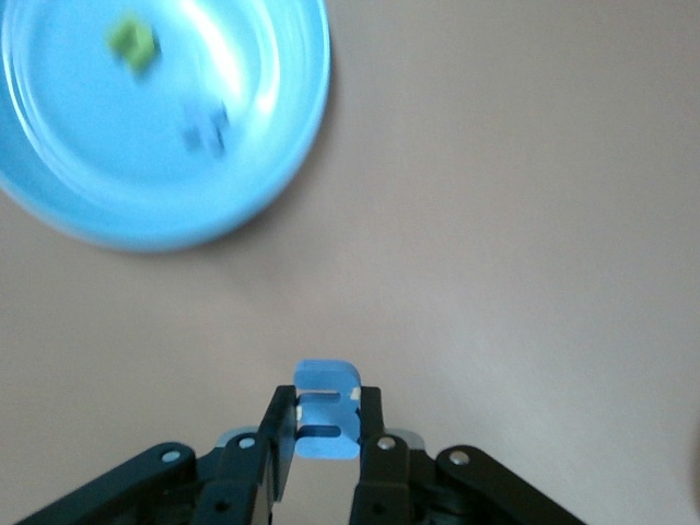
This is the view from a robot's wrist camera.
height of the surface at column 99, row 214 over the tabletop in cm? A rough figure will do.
2
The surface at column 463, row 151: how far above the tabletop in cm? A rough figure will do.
0
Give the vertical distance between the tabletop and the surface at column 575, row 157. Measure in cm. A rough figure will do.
0
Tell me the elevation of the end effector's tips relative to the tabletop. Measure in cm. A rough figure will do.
10
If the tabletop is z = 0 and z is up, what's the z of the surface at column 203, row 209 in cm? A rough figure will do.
2
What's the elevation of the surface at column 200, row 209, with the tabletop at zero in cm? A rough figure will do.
2
